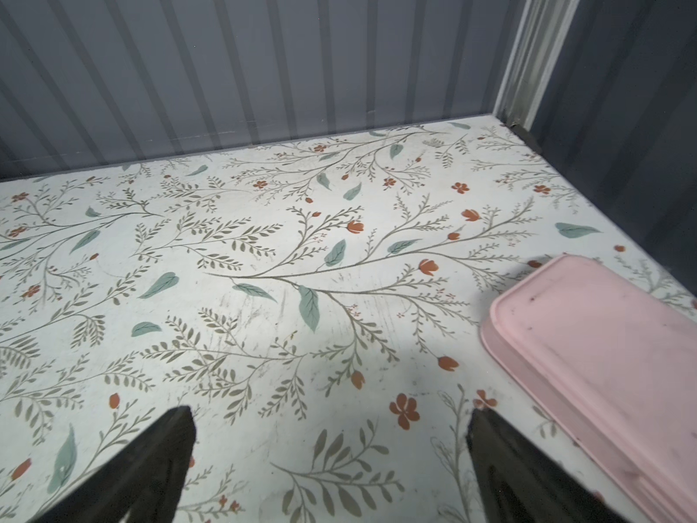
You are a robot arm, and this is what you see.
Work out how far the spot at (x=231, y=120) is from the camera's viewpoint. I need it in m.
Roughly 0.378 m.
Work out how far the spot at (x=676, y=363) is from the camera's viewpoint. I need it in m.
Roughly 0.159 m.
Work out how far the spot at (x=636, y=311) is from the camera's viewpoint. I need it in m.
Roughly 0.179 m.
Work out how far the spot at (x=187, y=102) is from the camera's viewpoint. I need it in m.
Roughly 0.360 m.
Work out how far the spot at (x=393, y=20) is from the camera's viewpoint. I need it in m.
Roughly 0.330 m.
Work out how far the spot at (x=444, y=213) is from the camera's viewpoint. I need it in m.
Roughly 0.283 m.
